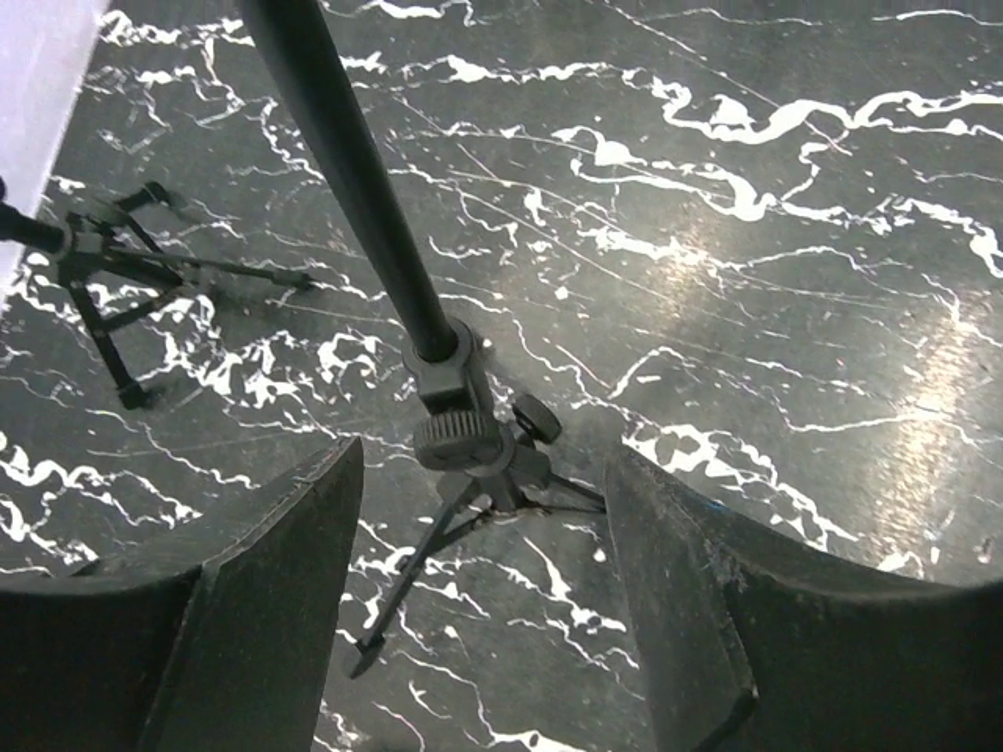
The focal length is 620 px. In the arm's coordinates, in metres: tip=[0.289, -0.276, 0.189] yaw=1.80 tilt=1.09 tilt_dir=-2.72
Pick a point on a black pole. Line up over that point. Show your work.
Black pole: at (290, 35)
Where the gripper would land: (605, 477)
Offset right in the image: about 0.002 m
Offset up in the image: about 0.053 m
Image right, in the arm's axes = (cos(yaw), sin(yaw)) = (cos(1.80), sin(1.80)) = (-0.227, 0.974)
Image up, in the arm's axes = (-sin(yaw), cos(yaw)) = (-0.974, -0.227)
Move = offset right * image right + offset up * image up = 0.002 * (-0.227, 0.974) + 0.053 * (-0.974, -0.227) = (-0.052, -0.010) m
Target = tip + move = (0.289, -0.276) + (-0.052, -0.010) = (0.237, -0.286) m
Length of the move = sqrt((-0.052)^2 + (-0.010)^2) = 0.053 m
Lined up to begin with (within 0.02 m)? 0.053 >= 0.02, so no
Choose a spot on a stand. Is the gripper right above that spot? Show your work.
Stand: at (85, 246)
Where the gripper would land: (605, 477)
Offset right in the image: about -0.257 m
Offset up in the image: about 0.118 m
Image right, in the arm's axes = (cos(yaw), sin(yaw)) = (cos(1.80), sin(1.80)) = (-0.227, 0.974)
Image up, in the arm's axes = (-sin(yaw), cos(yaw)) = (-0.974, -0.227)
Move = offset right * image right + offset up * image up = -0.257 * (-0.227, 0.974) + 0.118 * (-0.974, -0.227) = (-0.057, -0.277) m
Target = tip + move = (0.289, -0.276) + (-0.057, -0.277) = (0.232, -0.553) m
Length of the move = sqrt((-0.057)^2 + (-0.277)^2) = 0.283 m
Lined up (within 0.02 m)? 0.283 >= 0.02, so no
